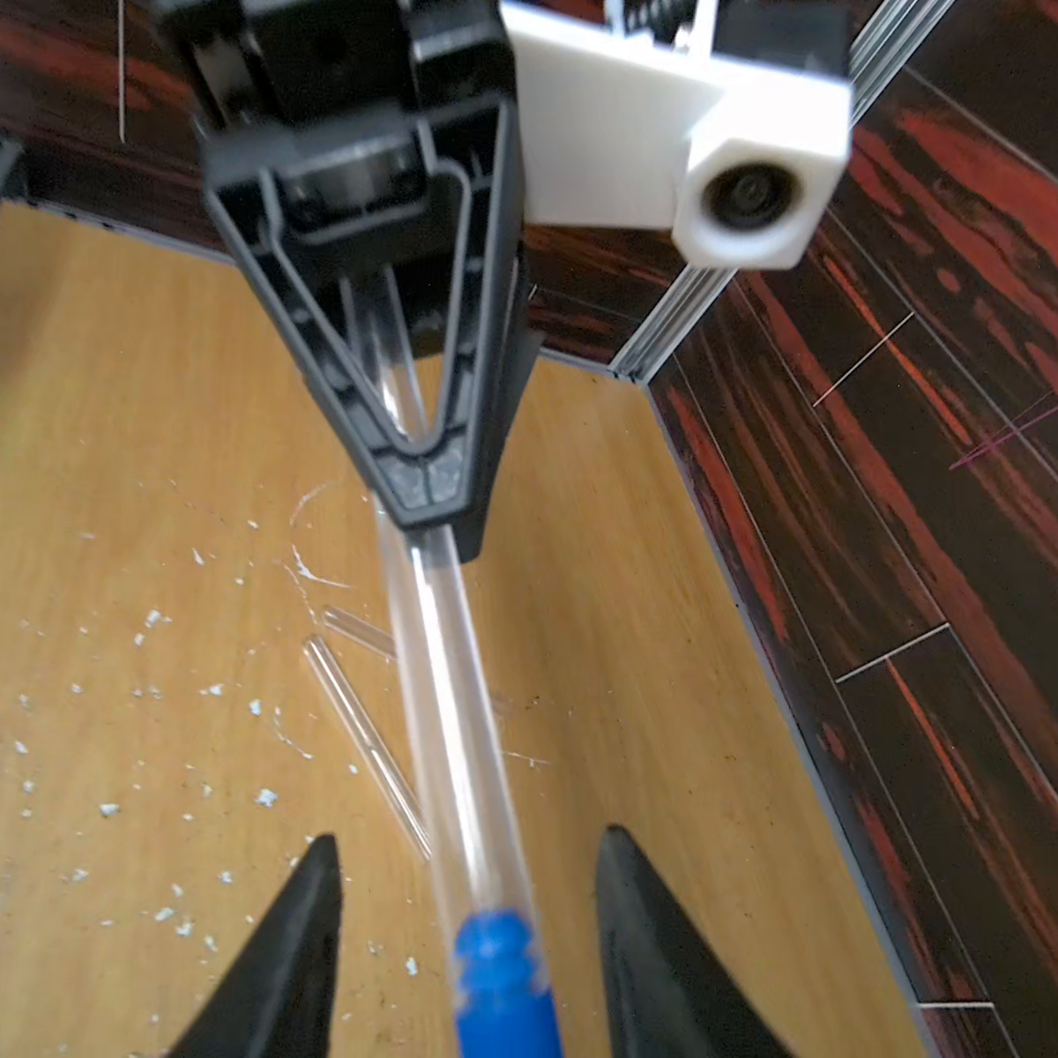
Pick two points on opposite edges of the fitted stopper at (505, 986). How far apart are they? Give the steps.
Real span ≈ 1.3 cm
Opposite edges: (457, 995), (544, 980)
Apparent span = √((544 − 457)² + (995 − 980)²) = 88 px
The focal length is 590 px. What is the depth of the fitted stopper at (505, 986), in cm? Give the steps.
Depth = focal length × real span ÷ apparent span = 590 × 1.3 ÷ 88 = 8.7 cm
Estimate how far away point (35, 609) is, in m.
0.35
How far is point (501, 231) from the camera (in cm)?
12.2
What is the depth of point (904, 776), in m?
0.48
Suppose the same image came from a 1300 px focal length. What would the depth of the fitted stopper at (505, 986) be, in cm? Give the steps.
Depth = focal length × real span ÷ apparent span = 1300 × 1.3 ÷ 88 = 19.2 cm
